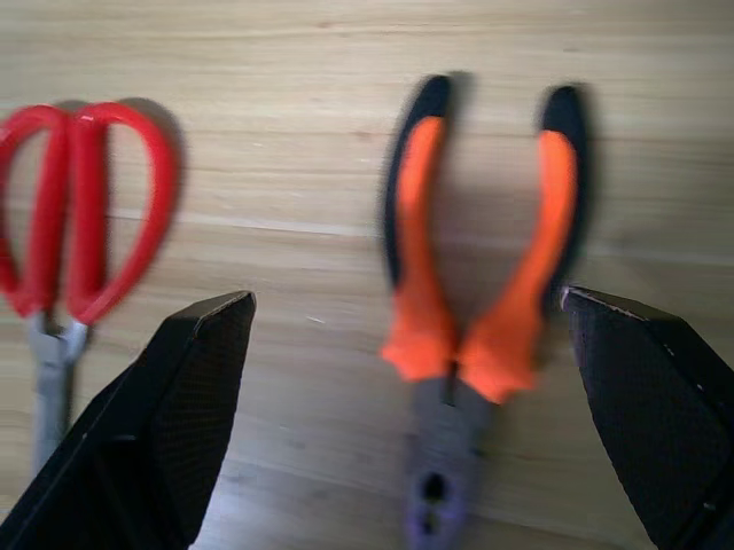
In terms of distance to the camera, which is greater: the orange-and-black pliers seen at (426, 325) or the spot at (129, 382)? The orange-and-black pliers seen at (426, 325)
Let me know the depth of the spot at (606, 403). 8.4 cm
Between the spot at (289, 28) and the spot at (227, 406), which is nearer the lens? The spot at (227, 406)
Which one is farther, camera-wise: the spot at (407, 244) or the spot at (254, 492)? The spot at (254, 492)
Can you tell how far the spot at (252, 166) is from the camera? 16.5 cm
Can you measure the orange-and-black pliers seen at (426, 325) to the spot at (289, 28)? 12.0 cm
